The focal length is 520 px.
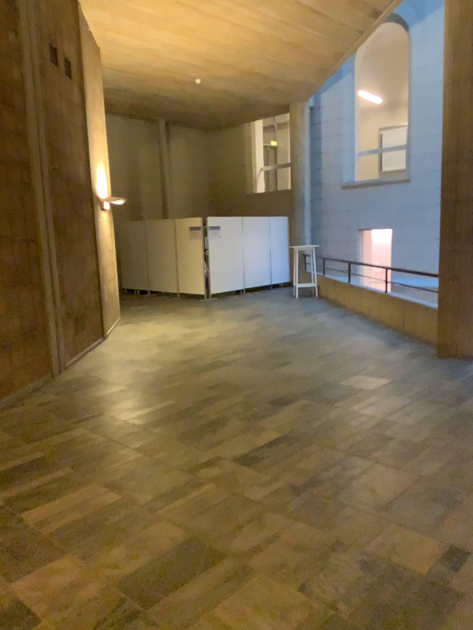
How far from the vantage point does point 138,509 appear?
2.92 m

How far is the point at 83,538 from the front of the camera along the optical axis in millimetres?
2656

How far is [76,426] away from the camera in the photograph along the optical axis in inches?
167

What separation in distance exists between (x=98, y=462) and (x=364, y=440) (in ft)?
6.17

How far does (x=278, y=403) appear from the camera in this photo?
15.3ft

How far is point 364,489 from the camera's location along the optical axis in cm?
306

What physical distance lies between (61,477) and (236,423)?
4.72ft

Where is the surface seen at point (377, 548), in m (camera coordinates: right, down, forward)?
(0.68, 1.16, 2.50)

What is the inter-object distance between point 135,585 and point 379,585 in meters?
1.06

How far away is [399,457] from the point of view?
345 cm

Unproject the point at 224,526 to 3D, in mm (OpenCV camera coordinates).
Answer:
(-59, 1148, 2732)

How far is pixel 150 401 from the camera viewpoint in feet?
15.9

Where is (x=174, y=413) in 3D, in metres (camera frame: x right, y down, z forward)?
(-0.52, 0.91, 4.50)

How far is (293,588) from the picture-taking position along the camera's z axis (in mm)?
2250

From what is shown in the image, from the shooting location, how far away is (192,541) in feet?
8.57

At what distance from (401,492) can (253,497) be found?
0.85 meters
